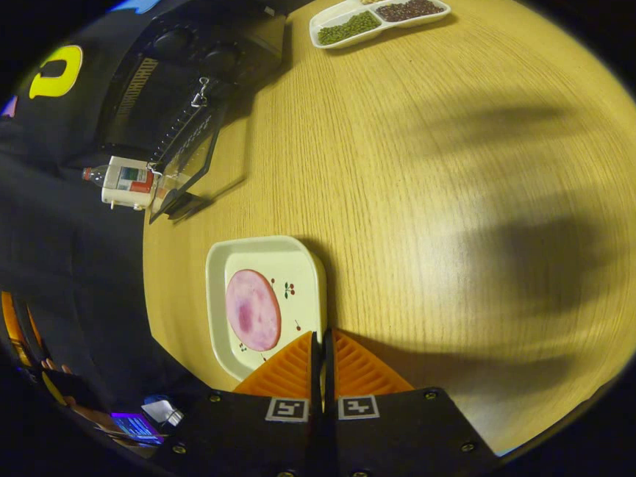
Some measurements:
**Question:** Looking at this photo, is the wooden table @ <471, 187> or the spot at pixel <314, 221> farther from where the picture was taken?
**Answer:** The spot at pixel <314, 221>

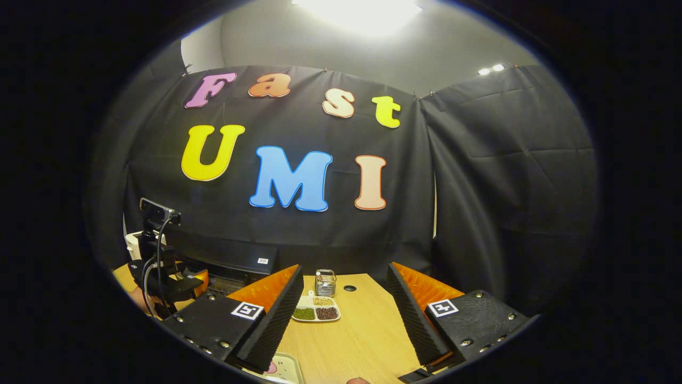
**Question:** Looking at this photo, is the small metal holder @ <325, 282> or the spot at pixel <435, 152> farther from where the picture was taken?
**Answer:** The spot at pixel <435, 152>

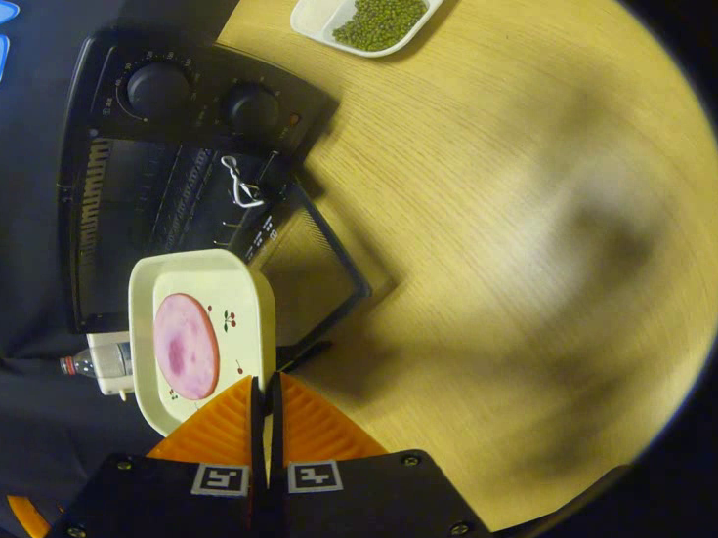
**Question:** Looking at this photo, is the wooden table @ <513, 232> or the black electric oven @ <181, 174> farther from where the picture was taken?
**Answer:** The black electric oven

